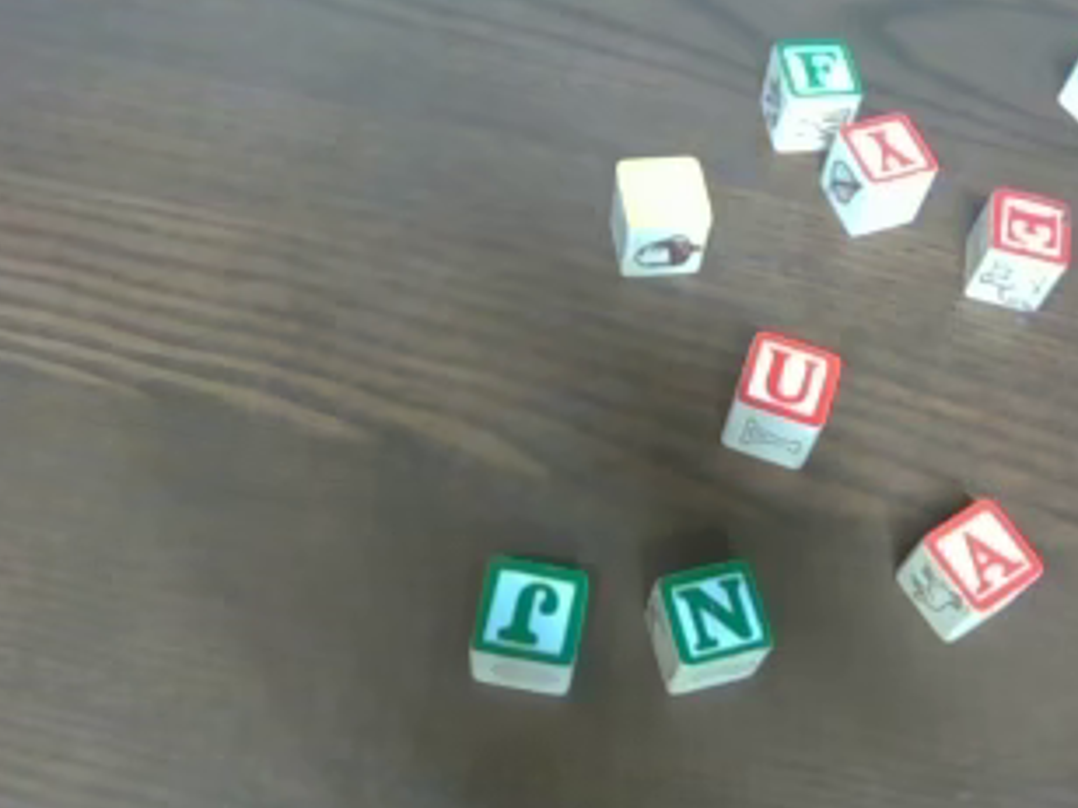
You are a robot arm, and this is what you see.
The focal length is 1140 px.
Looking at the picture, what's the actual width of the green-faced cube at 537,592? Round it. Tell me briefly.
The estimated width of the green-faced cube at 537,592 is 0.03 m.
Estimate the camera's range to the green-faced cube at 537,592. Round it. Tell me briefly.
The estimated depth of the green-faced cube at 537,592 from the camera is 0.33 m.
